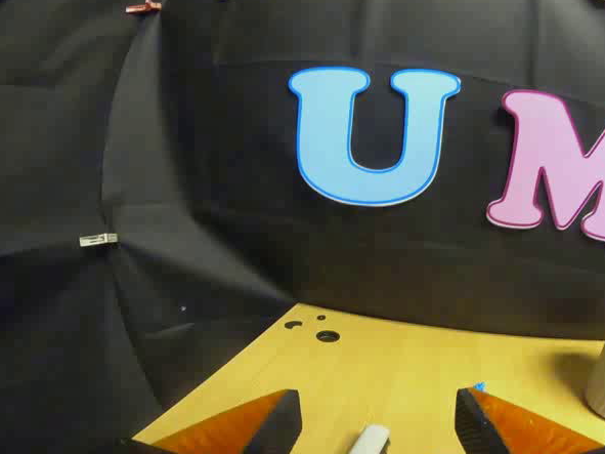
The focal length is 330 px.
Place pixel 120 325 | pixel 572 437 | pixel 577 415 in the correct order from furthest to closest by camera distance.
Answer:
pixel 120 325 > pixel 577 415 > pixel 572 437

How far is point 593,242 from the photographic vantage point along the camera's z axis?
1.492ft

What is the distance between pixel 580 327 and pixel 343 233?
0.613m

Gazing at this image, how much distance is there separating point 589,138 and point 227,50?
2.576 ft

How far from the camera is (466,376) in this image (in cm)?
49.7

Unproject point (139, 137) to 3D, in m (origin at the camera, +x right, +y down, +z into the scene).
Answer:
(-0.392, -0.236, 0.679)

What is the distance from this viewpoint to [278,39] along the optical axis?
59.9 centimetres

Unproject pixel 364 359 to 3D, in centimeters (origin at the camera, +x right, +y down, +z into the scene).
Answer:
(11.5, 29.8, 59.3)

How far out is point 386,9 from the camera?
49.9cm

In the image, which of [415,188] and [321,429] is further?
[415,188]

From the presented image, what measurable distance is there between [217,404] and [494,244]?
604 mm

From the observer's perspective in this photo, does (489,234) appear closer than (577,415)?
No

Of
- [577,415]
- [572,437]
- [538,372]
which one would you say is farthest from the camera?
[538,372]

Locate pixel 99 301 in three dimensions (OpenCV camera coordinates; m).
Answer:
(-0.466, 0.173, 0.617)

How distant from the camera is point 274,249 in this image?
0.749m

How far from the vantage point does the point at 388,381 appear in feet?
1.686

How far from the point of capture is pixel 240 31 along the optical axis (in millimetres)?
625

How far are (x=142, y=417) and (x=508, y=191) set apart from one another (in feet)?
3.332

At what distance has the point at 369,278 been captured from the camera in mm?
682

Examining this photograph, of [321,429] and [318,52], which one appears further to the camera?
[318,52]

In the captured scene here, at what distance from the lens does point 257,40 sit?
0.616 meters

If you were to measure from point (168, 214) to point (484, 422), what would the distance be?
771mm

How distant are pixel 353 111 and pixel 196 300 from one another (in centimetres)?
60.7
